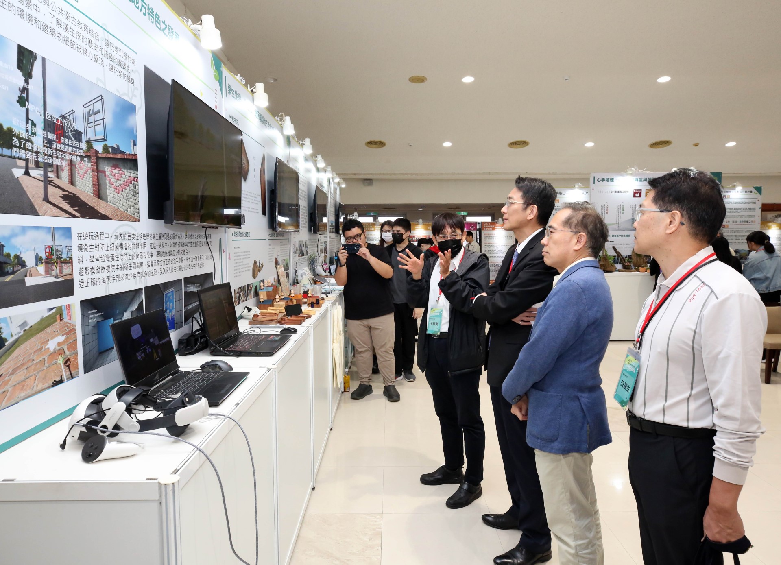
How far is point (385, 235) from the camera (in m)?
5.488
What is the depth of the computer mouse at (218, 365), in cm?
161.0
